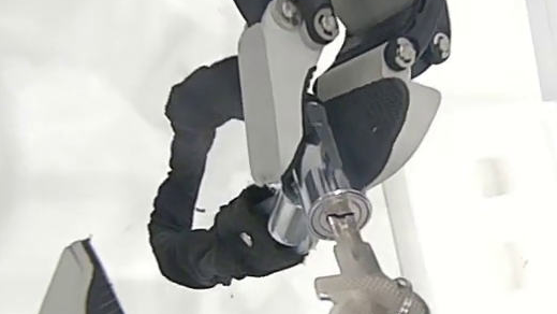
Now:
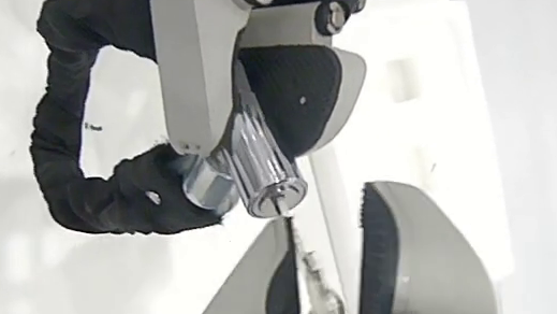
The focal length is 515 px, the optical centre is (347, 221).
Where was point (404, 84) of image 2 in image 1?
[495, 181]
